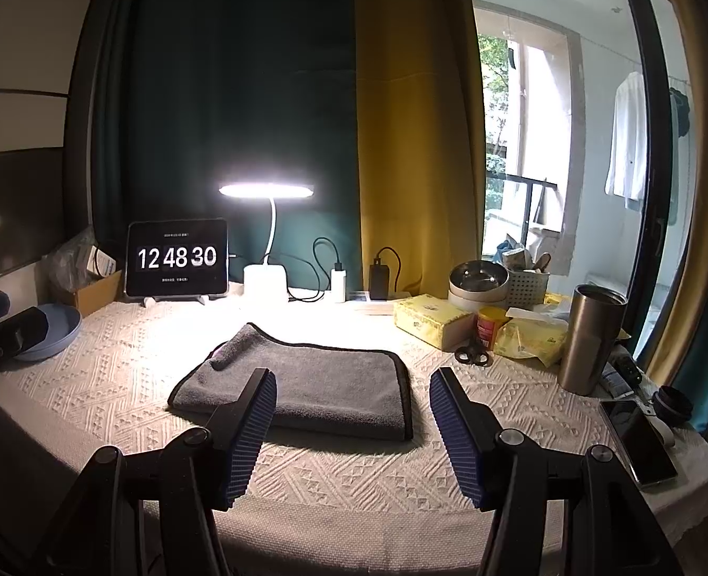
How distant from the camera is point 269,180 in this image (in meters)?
0.655

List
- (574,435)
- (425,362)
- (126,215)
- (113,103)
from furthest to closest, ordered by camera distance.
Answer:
(126,215), (113,103), (425,362), (574,435)

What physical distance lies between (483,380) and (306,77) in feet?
2.123

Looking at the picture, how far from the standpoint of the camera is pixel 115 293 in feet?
1.969

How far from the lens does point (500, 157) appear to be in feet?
7.935

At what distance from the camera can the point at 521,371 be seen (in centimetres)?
45.9

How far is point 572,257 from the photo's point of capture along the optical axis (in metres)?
2.063

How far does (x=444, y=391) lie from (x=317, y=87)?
2.142 feet

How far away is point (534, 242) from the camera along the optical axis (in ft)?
7.188

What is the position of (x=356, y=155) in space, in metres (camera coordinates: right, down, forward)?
(0.005, -0.274, 0.637)

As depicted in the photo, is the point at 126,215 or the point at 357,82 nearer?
the point at 357,82

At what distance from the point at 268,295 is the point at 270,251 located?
0.102 m

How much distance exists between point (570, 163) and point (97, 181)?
258.6 cm

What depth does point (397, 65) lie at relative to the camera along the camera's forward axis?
547 millimetres

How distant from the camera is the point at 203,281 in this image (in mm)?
665

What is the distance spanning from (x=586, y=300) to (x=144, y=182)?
930 millimetres

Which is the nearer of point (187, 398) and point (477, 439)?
point (477, 439)

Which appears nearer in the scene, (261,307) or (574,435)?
(574,435)

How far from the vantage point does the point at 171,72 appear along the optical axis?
557mm

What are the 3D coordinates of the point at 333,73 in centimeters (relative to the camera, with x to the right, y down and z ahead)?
(-4.1, -43.7, 56.0)

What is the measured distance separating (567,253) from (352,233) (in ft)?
6.929

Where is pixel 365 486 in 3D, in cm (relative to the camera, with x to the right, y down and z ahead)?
(1.1, 19.1, 27.2)

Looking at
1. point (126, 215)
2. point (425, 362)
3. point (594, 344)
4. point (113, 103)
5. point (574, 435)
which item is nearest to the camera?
point (574, 435)
